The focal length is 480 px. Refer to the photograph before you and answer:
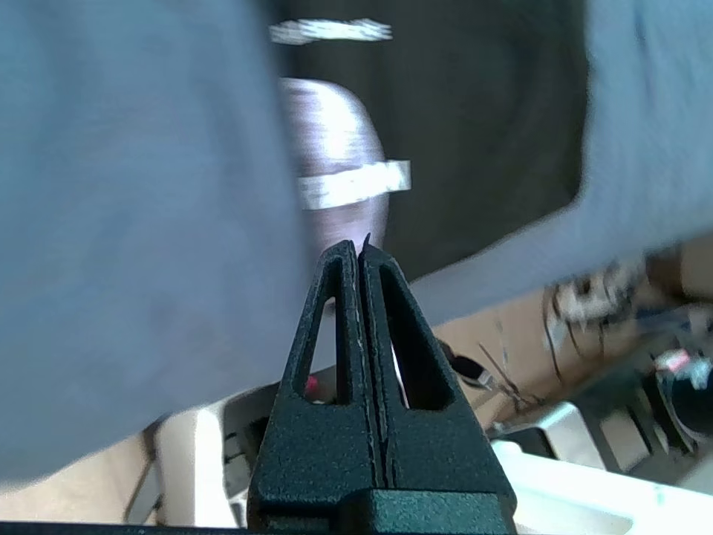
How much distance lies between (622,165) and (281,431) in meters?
0.524

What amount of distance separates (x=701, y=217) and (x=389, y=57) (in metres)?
0.473

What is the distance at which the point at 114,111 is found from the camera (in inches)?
8.99

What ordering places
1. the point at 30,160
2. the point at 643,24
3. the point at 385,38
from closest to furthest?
1. the point at 30,160
2. the point at 385,38
3. the point at 643,24

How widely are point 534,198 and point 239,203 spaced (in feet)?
0.773

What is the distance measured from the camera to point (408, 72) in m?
0.311

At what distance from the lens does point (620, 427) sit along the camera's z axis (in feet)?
1.779

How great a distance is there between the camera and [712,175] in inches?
22.64

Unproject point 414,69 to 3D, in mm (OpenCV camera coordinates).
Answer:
(36, -126, 314)

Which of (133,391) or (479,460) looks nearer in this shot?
(479,460)

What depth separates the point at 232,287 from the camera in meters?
0.272

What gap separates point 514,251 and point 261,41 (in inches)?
10.97

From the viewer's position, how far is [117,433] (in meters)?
0.264

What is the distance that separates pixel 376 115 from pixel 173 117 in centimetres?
12.3

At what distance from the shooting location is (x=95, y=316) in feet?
0.774

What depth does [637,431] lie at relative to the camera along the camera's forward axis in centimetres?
55.2

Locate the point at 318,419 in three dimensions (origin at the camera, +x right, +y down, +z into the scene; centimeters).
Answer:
(-0.6, 2.5, 8.0)

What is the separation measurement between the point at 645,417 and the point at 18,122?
634 millimetres

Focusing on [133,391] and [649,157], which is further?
[649,157]

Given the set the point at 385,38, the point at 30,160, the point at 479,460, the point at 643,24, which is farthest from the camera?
the point at 643,24

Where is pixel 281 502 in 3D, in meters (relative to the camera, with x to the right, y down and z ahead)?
(-0.011, 0.033, 0.067)

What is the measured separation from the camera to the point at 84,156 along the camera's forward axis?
0.224 m

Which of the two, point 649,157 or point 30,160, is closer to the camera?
point 30,160
